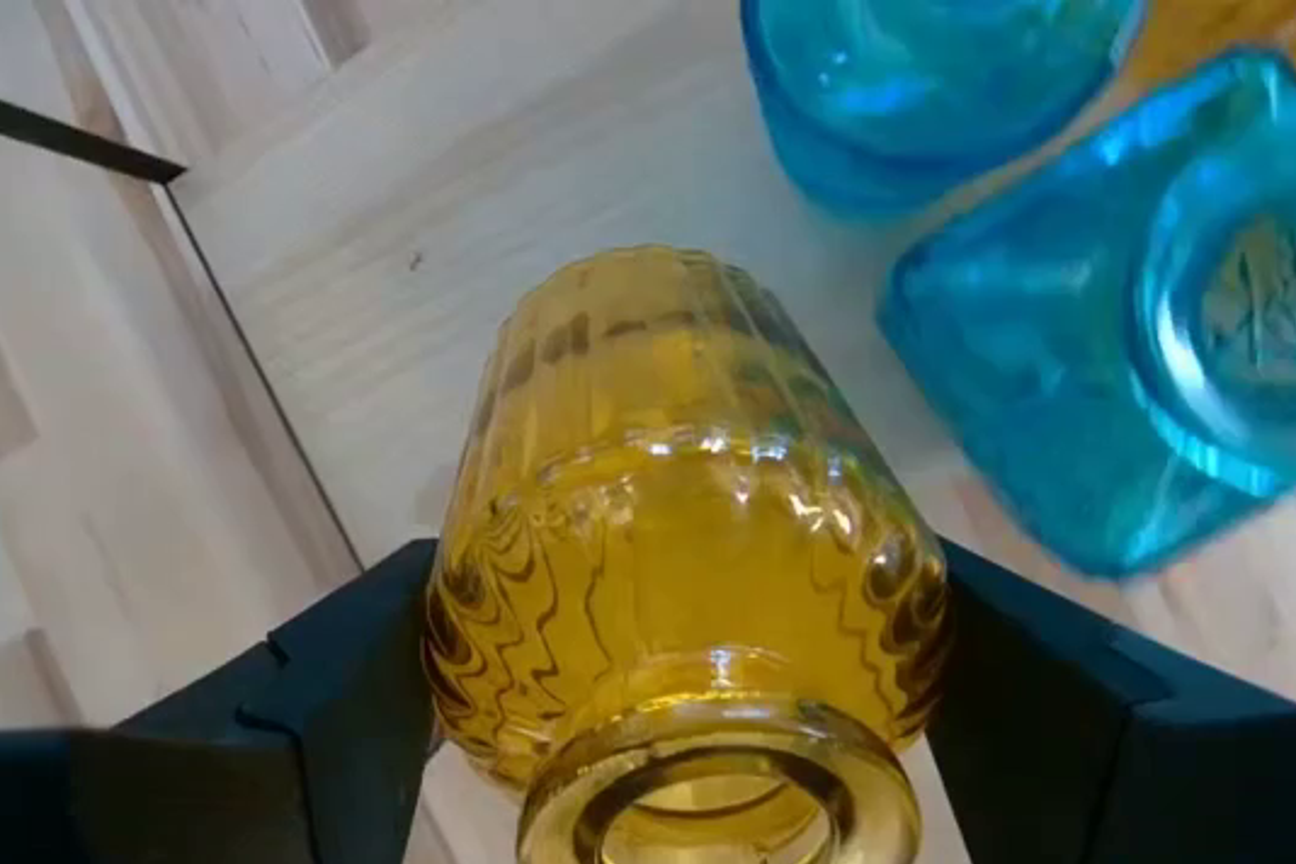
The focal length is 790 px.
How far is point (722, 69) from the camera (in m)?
0.221
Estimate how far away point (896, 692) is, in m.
0.081
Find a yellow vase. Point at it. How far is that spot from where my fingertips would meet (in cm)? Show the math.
Where the fingertips would meet: at (668, 571), depth ≈ 10.9 cm
Yellow vase: at (685, 651), depth ≈ 7.3 cm
Ahead = object depth − fingertip depth = 7.3 − 10.9 = -3.6 cm
Right of the fingertips ≈ -0.2 cm
Down from the fingertips ≈ 0.1 cm
Total distance = √(ahead² + right² + down²) = √((-3.6)² + (-0.2)² + 0.1²) = 3.6 cm
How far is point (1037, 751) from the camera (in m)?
0.070
